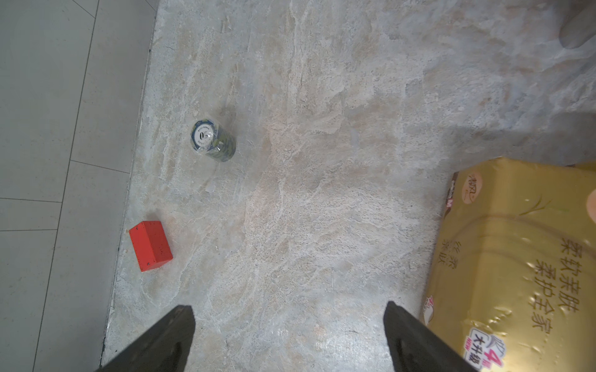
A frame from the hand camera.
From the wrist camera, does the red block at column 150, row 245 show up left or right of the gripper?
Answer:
left
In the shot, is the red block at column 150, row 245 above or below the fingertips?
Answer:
above
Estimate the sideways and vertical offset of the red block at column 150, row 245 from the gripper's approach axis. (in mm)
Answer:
left by 183 mm, down by 91 mm
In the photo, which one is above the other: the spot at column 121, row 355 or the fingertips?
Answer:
the fingertips
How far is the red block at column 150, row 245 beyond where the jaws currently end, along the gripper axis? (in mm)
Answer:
153 mm
